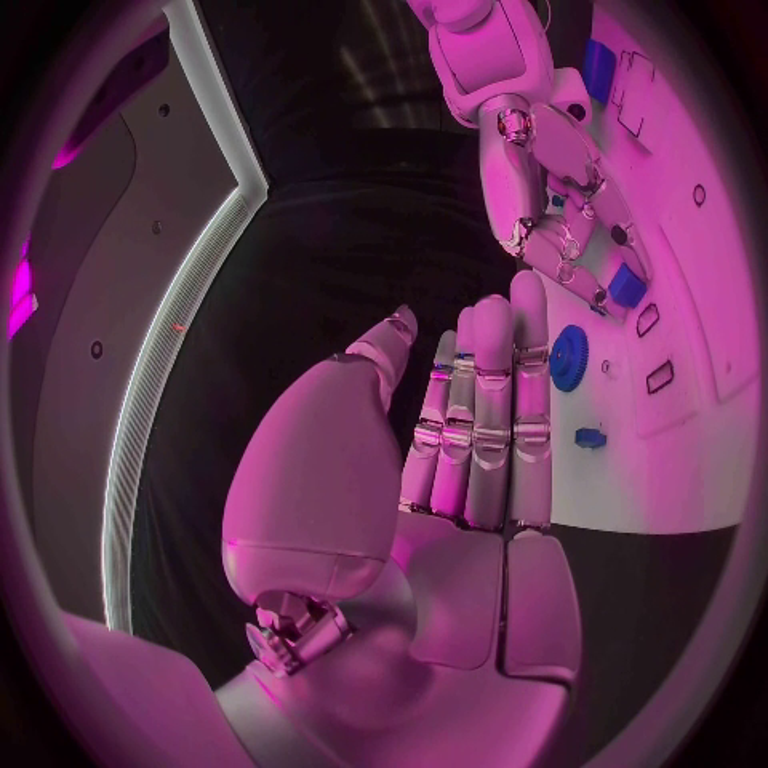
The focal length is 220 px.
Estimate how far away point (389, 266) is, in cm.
80.0
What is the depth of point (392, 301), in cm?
75.1
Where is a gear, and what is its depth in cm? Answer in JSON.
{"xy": [568, 357], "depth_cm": 18.5}
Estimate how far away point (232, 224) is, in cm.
106.7
